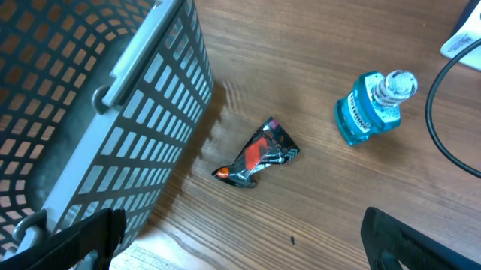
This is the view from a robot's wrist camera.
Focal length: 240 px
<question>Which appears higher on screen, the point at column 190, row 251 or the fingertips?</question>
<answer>the fingertips</answer>
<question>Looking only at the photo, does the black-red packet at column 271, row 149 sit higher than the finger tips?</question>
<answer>yes</answer>
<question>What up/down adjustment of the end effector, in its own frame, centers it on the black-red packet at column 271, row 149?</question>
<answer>126 mm down</answer>
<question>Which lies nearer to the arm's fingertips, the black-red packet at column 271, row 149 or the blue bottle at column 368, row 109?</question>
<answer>the blue bottle</answer>
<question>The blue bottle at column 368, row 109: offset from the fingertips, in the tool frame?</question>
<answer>154 mm right, 29 mm down, 206 mm forward</answer>
